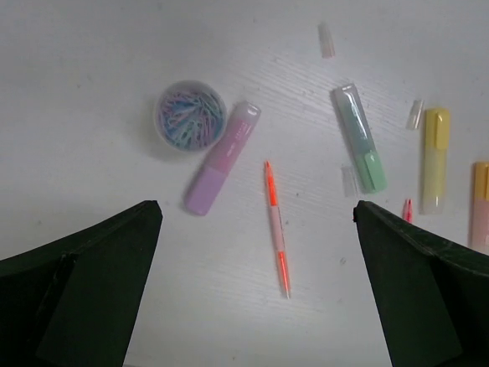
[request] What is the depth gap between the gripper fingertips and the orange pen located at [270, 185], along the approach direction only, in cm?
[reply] 11.6 centimetres
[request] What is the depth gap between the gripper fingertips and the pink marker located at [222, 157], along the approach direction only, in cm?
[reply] 12.3 centimetres
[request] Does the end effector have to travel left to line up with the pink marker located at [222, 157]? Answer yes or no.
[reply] yes
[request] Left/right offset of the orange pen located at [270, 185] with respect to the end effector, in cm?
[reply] 0.7 centimetres to the right
